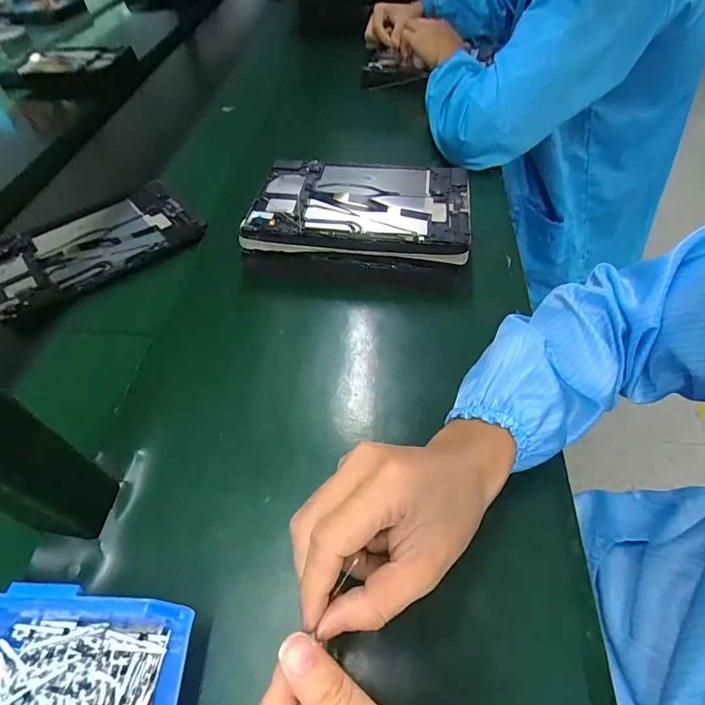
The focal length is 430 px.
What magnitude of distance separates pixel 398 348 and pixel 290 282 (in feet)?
0.47

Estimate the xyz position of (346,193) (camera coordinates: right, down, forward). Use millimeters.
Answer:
(-6, -181, 492)

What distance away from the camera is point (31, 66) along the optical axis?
35.75 inches

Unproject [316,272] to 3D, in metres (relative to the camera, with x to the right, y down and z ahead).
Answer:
(-0.040, -0.090, 0.481)

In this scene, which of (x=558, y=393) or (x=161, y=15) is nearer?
(x=558, y=393)

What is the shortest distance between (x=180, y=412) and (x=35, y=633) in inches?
7.00

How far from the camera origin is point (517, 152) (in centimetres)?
60.9

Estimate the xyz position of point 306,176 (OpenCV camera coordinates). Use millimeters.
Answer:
(-56, -214, 526)

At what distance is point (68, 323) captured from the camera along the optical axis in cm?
46.5

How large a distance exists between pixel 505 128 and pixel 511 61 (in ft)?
0.26

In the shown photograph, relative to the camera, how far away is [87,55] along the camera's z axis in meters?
0.92

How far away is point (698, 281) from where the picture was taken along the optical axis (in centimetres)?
29.1

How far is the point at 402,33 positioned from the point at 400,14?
0.03m

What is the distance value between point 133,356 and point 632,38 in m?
0.69

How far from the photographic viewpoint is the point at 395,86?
2.475 feet

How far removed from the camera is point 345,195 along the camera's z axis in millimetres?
494

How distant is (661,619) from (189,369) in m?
0.45

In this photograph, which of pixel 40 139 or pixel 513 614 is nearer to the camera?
pixel 513 614

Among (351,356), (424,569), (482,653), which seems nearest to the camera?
(424,569)

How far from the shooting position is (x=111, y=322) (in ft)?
1.55

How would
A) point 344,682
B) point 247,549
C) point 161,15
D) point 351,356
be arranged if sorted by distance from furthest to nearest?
1. point 161,15
2. point 351,356
3. point 247,549
4. point 344,682

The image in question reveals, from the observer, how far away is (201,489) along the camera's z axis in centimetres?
35.0

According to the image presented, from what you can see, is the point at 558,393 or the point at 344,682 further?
the point at 558,393
